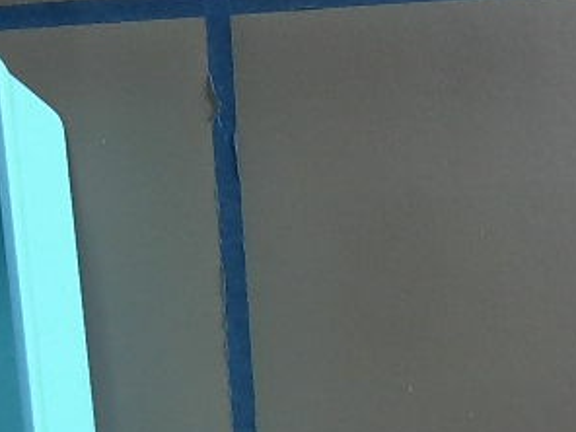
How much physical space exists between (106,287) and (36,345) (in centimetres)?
9.6

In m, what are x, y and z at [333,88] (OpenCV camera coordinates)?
(0.019, -0.052, 0.367)

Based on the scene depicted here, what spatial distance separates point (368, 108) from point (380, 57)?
0.021 m

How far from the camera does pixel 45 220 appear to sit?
30.9cm

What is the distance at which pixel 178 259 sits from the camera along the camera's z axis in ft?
1.209

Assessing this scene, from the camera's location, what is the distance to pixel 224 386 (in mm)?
369

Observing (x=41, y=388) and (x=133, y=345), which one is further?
(x=133, y=345)

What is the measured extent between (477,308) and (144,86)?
163mm

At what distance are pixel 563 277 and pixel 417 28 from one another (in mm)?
118

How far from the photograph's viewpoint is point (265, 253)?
0.368 m

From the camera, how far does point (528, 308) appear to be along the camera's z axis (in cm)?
36.7

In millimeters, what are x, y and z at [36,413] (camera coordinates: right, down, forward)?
(-74, 58, 266)

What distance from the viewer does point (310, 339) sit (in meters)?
0.368

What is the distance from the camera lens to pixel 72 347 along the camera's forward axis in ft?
1.119

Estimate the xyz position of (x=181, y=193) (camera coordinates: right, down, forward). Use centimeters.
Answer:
(-4.3, -0.9, 36.8)

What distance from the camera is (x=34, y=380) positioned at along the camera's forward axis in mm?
266

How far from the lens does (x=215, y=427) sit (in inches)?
14.53

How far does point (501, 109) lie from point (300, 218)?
0.307ft

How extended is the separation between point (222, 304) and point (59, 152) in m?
0.089
